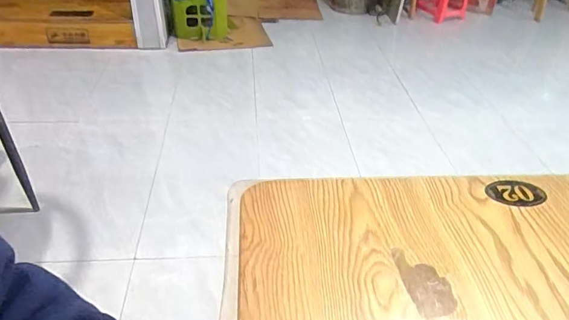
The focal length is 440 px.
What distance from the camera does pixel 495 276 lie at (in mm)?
453

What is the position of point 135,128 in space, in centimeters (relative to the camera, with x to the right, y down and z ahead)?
(-68.6, -14.3, 202.2)

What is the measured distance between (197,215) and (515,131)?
158.0 centimetres

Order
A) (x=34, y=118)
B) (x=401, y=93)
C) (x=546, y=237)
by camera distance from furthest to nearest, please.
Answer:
(x=401, y=93)
(x=34, y=118)
(x=546, y=237)

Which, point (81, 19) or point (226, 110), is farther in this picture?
point (81, 19)

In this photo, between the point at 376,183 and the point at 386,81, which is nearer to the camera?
the point at 376,183

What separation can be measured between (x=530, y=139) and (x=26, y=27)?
272.4 cm

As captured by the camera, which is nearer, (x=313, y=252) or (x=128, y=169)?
(x=313, y=252)

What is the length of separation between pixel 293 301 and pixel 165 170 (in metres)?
1.39

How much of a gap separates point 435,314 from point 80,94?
2.12m

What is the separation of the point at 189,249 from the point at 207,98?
0.99 meters

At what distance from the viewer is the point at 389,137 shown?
5.936ft

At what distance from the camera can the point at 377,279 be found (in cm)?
44.9

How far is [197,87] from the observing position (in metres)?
2.31

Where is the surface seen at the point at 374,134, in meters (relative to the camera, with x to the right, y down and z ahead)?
(0.375, -0.107, 1.833)

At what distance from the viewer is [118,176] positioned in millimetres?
1769

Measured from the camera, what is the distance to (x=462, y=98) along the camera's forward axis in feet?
7.82

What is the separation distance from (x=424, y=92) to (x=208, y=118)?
3.840ft

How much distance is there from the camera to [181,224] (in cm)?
149.4

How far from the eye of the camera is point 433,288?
0.44 metres

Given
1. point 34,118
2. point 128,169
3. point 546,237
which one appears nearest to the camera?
point 546,237

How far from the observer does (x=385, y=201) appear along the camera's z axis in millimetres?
538

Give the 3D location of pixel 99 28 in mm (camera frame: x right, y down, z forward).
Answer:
(-1069, -761, 2540)
